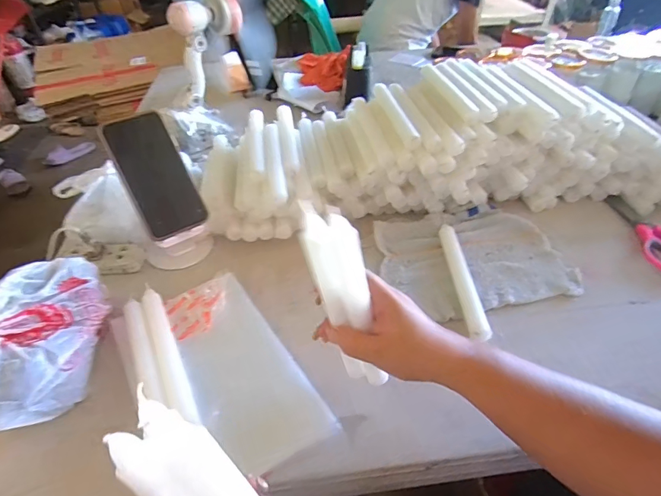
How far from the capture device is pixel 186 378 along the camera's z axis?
437mm

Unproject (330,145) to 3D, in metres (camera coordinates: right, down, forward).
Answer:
(0.000, -0.160, 0.648)

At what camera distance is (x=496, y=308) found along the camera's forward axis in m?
0.511

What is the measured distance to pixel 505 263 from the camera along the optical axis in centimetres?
56.7

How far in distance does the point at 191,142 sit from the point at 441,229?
1.648 feet

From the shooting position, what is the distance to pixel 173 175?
541 mm

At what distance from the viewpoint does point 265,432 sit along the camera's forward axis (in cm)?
40.3

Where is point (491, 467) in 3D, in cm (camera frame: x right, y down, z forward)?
(15.0, 20.4, 38.9)

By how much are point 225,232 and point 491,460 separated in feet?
1.395

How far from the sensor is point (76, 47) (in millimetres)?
1678

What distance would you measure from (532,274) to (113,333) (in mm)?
525

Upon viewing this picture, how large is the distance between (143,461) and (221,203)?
404 mm

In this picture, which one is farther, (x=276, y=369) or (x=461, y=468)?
(x=276, y=369)

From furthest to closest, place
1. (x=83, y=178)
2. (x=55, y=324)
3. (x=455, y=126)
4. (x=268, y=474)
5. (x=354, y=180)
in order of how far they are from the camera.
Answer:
1. (x=83, y=178)
2. (x=354, y=180)
3. (x=455, y=126)
4. (x=55, y=324)
5. (x=268, y=474)

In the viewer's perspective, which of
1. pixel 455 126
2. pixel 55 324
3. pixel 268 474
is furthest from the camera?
pixel 455 126

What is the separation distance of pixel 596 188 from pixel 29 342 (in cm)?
79.6

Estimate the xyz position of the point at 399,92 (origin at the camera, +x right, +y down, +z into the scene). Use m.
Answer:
(0.106, -0.239, 0.640)

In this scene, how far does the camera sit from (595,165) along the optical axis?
62.1cm

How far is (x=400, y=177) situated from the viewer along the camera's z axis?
548 millimetres

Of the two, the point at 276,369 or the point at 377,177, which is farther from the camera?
the point at 377,177

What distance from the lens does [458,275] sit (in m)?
0.536

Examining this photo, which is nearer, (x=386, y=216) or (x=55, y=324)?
(x=55, y=324)

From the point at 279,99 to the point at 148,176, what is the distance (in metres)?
0.583
